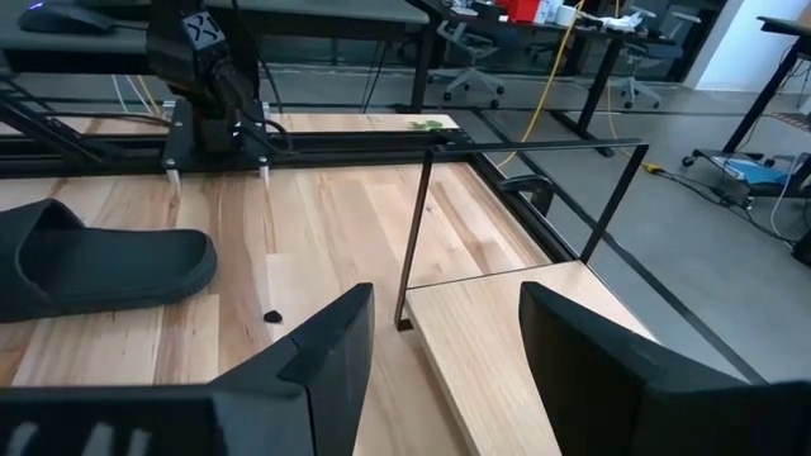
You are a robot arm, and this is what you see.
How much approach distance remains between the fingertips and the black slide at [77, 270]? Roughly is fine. 8 inches.
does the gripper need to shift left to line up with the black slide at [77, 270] Yes.
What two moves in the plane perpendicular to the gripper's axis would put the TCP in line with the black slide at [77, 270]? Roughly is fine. Left: 11 inches / down: 4 inches.
